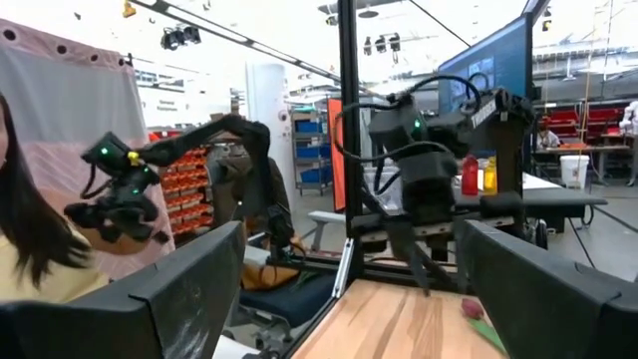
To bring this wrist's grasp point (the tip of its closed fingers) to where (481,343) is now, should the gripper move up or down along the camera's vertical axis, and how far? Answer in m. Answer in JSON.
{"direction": "down", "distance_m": 0.269}

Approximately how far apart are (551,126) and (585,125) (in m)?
0.466

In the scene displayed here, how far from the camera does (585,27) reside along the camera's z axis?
178.13 inches

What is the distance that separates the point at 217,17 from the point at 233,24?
0.235 meters

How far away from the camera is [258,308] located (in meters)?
1.388

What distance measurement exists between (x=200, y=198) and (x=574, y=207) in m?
3.962

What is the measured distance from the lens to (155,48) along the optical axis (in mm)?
4216

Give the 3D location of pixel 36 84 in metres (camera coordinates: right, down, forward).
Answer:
(-1.368, -0.460, 1.518)

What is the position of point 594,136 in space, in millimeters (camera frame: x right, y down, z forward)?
(4189, -692, 4926)

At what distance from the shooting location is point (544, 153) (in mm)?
5103

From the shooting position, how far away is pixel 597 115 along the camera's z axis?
484.3 centimetres

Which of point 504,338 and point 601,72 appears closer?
point 504,338

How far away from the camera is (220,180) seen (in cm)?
154.5

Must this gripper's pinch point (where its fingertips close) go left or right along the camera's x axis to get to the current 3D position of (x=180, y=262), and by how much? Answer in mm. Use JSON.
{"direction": "left", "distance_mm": 43}

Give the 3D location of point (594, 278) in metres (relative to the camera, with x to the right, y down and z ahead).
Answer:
(0.056, 0.020, 0.066)

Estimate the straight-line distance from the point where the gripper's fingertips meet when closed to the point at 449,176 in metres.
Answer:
0.274

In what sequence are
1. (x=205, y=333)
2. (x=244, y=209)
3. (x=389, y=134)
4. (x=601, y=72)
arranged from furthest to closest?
(x=601, y=72), (x=244, y=209), (x=389, y=134), (x=205, y=333)

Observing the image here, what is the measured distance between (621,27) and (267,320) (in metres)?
5.983

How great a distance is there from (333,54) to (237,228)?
17.125ft

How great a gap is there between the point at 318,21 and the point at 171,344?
4.975m

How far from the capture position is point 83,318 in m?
0.044

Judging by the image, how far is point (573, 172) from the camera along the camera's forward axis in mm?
5093

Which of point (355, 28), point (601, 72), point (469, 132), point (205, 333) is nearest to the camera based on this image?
point (205, 333)

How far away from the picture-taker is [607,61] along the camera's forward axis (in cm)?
460.7

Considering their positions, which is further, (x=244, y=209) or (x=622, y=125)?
(x=622, y=125)

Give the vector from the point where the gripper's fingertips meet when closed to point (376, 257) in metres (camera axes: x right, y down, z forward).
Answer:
(0.147, 0.211, 0.853)

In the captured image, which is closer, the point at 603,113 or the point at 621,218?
the point at 621,218
